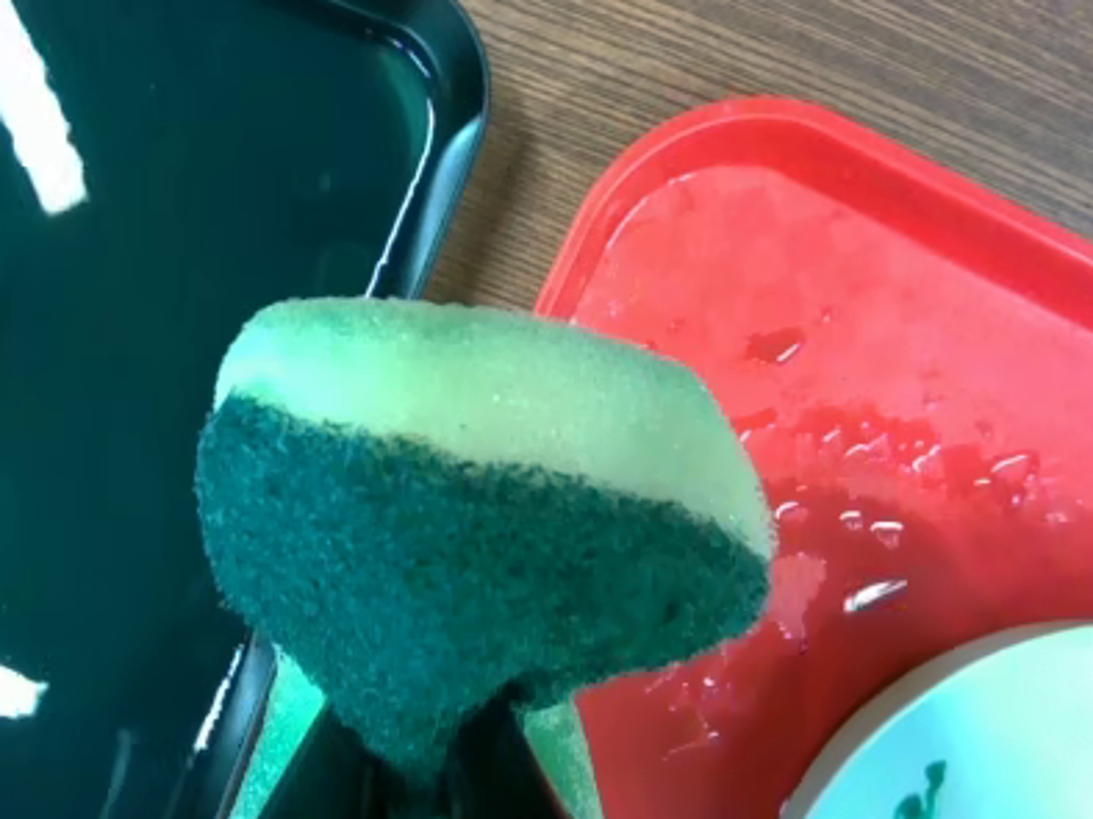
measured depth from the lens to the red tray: 25 cm.
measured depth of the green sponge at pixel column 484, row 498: 7 cm.
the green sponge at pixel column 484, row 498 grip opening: 5 cm.
